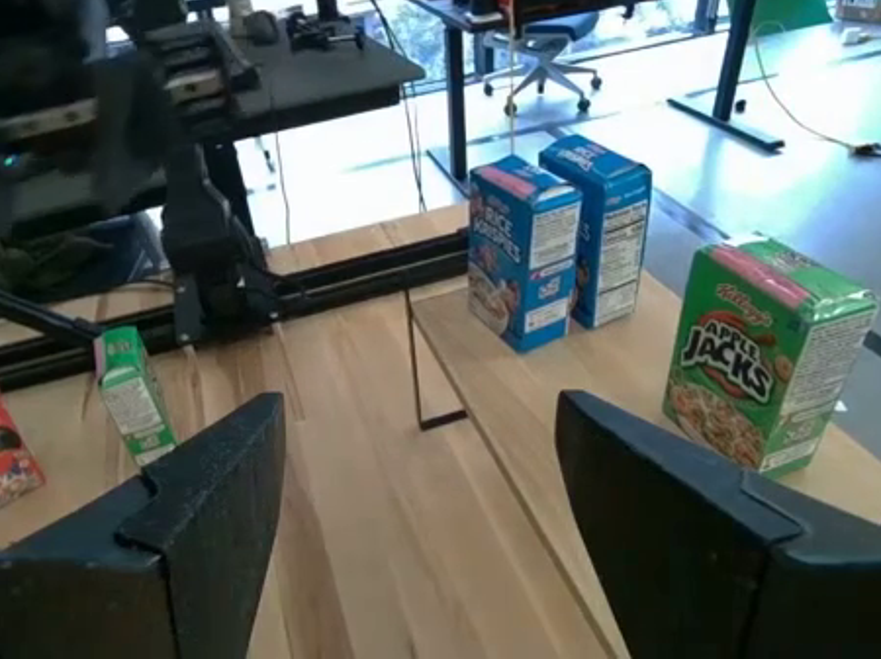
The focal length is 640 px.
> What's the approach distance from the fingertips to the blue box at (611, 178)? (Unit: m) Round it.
0.32 meters
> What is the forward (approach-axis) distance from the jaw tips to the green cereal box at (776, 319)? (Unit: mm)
184 millimeters
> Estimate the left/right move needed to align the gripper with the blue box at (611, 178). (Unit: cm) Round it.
right by 15 centimeters
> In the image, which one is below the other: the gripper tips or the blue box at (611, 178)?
the gripper tips
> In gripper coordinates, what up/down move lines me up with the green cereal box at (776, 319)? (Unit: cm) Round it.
down by 6 centimeters
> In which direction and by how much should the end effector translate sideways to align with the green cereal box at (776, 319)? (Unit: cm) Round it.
right by 18 centimeters
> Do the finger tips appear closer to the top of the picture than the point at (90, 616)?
yes
